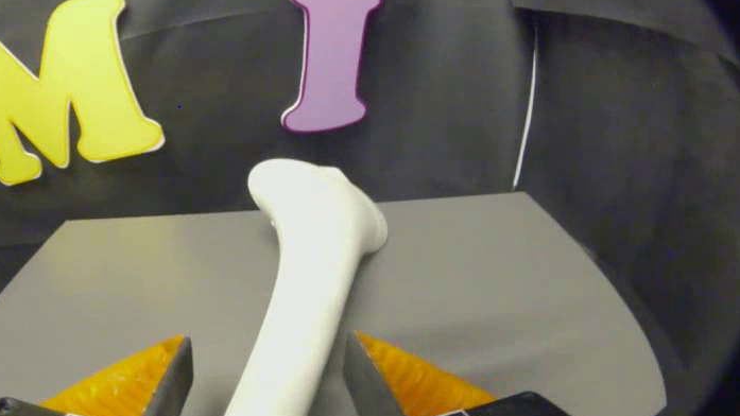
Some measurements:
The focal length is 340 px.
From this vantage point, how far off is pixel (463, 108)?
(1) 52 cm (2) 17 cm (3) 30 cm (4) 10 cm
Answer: (1) 52 cm
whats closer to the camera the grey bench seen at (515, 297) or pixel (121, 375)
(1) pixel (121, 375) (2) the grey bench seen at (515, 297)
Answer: (1) pixel (121, 375)
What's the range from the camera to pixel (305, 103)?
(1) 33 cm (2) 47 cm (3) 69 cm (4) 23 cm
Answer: (2) 47 cm
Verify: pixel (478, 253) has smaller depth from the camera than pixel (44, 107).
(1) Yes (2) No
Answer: (1) Yes
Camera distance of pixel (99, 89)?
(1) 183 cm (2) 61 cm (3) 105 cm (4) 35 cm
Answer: (4) 35 cm
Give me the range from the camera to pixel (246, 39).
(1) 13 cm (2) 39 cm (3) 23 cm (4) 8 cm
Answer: (2) 39 cm
